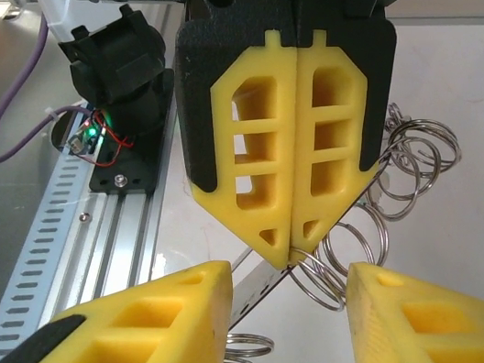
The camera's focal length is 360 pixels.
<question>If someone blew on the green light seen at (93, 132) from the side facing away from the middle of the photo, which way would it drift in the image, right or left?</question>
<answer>right</answer>
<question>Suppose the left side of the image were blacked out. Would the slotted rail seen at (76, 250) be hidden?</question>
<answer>yes</answer>
